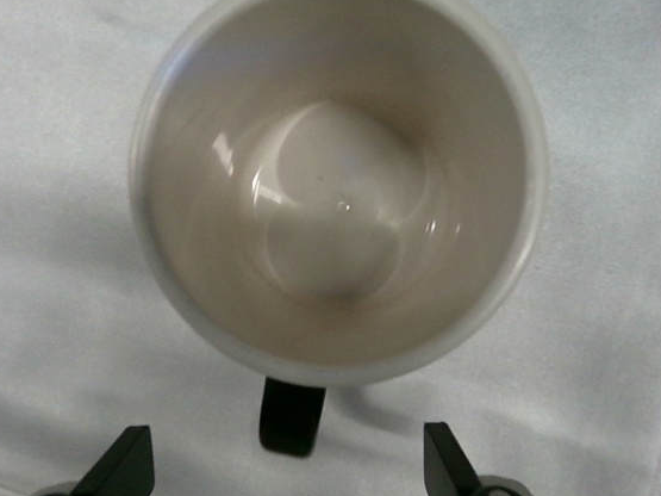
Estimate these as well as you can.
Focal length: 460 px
- Quick one: depth of the spot at <112, 456>?
a. 12.4 cm b. 7.4 cm
- a. 12.4 cm
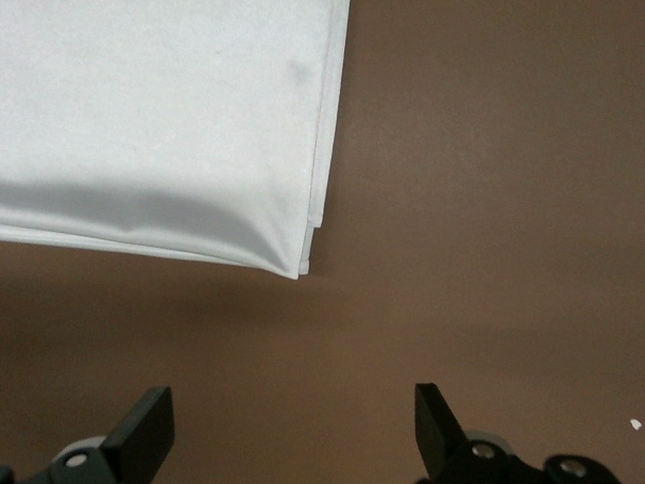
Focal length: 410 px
- Quick one: depth of the spot at <540, 372>?
a. 22.8 cm b. 34.4 cm c. 51.9 cm
- b. 34.4 cm
